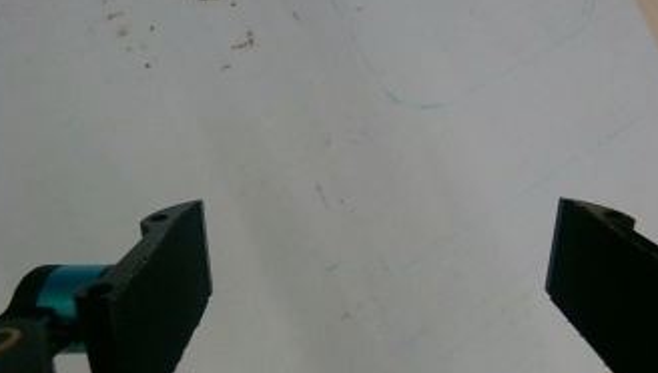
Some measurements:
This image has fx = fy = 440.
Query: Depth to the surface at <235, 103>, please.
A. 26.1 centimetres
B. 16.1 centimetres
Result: A. 26.1 centimetres
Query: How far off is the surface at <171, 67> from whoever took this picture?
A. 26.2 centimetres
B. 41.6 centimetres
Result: A. 26.2 centimetres
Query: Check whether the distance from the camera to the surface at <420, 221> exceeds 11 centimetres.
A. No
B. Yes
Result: B. Yes
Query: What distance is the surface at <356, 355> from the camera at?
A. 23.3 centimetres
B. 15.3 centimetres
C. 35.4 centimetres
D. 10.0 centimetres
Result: A. 23.3 centimetres
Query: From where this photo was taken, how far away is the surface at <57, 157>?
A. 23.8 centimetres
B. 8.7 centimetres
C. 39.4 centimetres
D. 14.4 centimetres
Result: A. 23.8 centimetres
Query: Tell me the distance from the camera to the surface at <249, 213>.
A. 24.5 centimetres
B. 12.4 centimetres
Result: A. 24.5 centimetres
